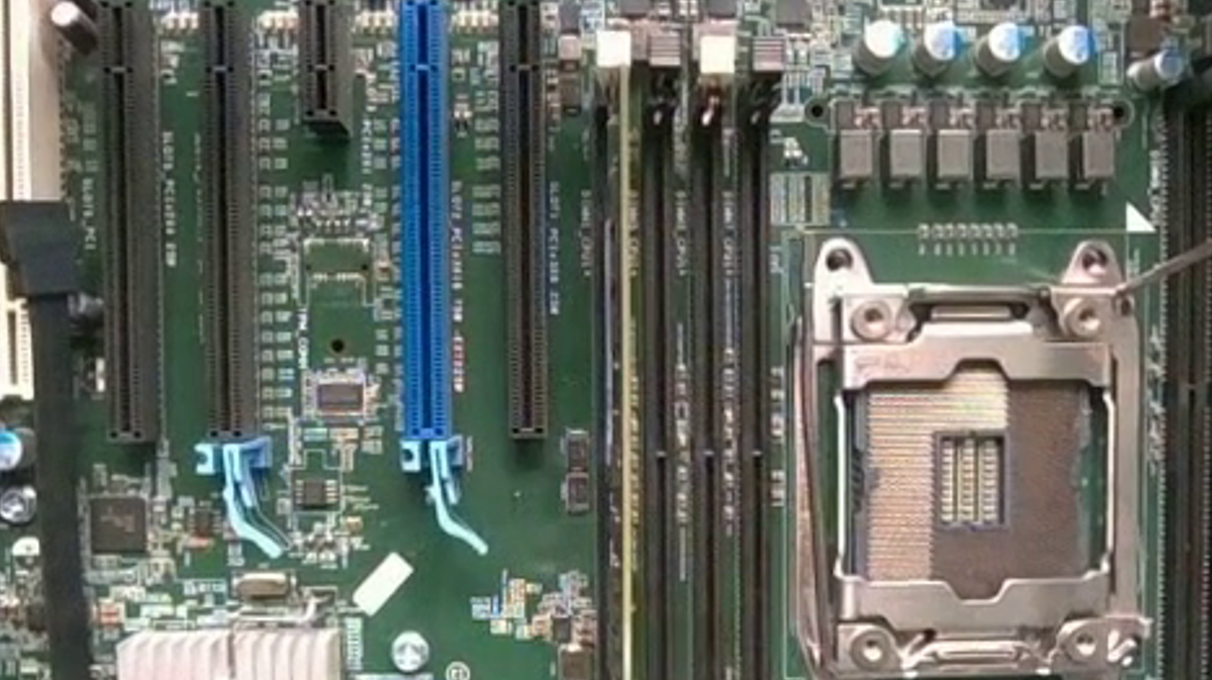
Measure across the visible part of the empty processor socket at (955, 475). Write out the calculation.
True span ≈ 7.1 cm
Endpoints: (820, 478), (1140, 471)
Span in the image = sqrt((1140 - 820)^2 + (478 - 471)^2) = 320 px
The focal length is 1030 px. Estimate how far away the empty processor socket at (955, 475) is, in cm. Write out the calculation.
Distance = focal length * true span / span in the image = 1030 * 7.1 / 320 = 22.9 cm
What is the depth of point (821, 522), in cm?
21.3
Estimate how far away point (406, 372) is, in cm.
21.0
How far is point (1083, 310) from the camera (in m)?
0.22
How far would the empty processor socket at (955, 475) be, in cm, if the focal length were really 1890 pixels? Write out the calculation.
Distance = focal length * true span / span in the image = 1890 * 7.1 / 320 = 41.9 cm
